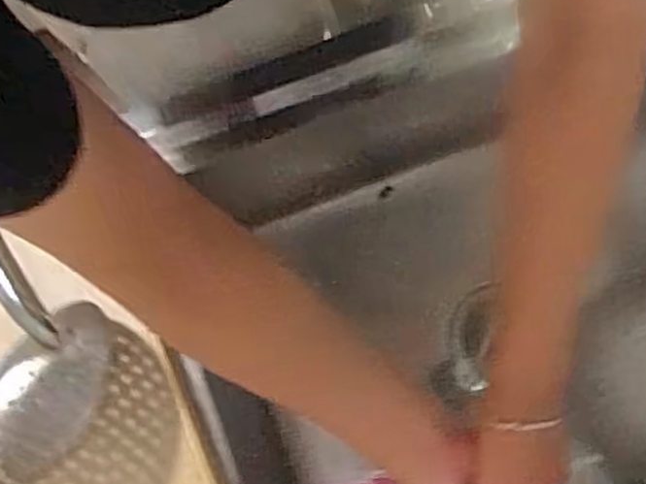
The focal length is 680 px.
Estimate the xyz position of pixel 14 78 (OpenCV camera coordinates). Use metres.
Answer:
(-0.143, -0.075, 0.375)

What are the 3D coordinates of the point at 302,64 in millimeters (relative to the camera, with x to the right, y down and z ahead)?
(-12, -151, 630)

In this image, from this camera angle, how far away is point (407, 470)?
0.42 meters

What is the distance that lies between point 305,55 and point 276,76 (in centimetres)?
3.1

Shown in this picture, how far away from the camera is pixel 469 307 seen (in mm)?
701

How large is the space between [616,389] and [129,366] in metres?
0.45

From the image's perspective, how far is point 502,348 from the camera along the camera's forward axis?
41.6cm

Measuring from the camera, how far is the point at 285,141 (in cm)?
64.0

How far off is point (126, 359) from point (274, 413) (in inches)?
7.88

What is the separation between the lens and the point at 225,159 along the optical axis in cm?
63.1

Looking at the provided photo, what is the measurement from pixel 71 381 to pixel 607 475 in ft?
1.56

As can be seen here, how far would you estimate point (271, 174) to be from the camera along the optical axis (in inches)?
25.94

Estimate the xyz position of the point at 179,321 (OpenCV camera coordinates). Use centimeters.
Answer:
(-7.7, 4.6, 39.9)

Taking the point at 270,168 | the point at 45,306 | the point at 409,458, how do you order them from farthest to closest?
the point at 270,168 > the point at 45,306 > the point at 409,458

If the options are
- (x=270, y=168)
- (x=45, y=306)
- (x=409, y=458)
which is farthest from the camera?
(x=270, y=168)

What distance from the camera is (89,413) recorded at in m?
0.54

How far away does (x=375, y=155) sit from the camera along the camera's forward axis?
2.216 feet

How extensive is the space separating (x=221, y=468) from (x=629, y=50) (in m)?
0.40

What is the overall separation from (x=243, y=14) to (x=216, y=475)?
14.84 inches

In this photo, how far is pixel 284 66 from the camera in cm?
62.9

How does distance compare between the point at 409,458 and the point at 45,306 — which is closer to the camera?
the point at 409,458

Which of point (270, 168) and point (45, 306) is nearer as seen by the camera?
point (45, 306)
